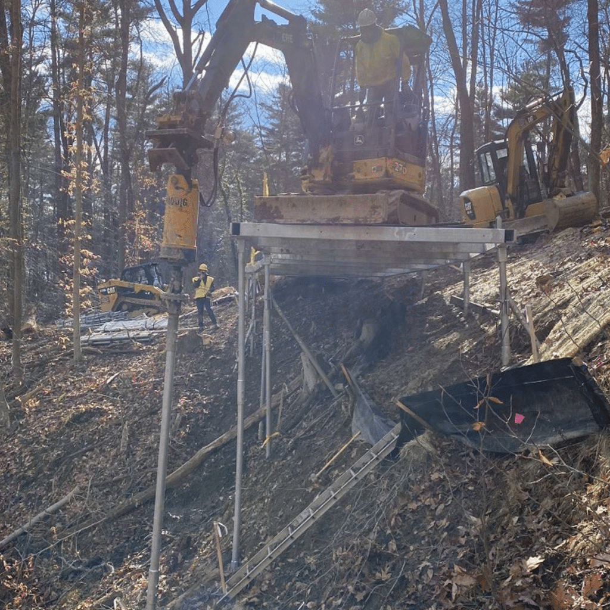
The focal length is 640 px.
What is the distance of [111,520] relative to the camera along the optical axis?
9.80m

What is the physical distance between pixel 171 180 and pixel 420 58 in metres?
4.35

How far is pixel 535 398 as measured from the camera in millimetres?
5672

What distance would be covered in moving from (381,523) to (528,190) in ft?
34.4

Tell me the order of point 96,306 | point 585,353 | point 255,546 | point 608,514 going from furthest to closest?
1. point 96,306
2. point 255,546
3. point 585,353
4. point 608,514

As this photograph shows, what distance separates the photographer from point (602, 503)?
447 cm

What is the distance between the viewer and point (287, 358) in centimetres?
1243

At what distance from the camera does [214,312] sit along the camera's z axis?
59.3 ft

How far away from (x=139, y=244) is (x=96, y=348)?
11.8m

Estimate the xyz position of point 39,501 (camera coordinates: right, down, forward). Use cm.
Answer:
(-453, 334, 1093)

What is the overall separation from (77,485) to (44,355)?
6.78 m

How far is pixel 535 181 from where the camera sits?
14.4m

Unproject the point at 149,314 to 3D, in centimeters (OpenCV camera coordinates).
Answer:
(-521, 31, 2153)

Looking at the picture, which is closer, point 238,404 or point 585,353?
point 585,353

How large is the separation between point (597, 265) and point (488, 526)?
419cm

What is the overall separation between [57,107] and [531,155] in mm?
20385

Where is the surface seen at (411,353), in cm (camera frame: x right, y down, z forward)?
(154, 70, 929)

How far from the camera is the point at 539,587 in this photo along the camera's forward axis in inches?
173

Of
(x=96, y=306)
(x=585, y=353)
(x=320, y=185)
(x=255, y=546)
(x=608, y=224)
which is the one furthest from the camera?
(x=96, y=306)

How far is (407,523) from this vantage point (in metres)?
5.90

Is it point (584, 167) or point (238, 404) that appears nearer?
point (238, 404)

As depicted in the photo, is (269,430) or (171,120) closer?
(171,120)

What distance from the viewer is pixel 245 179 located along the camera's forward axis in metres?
39.2
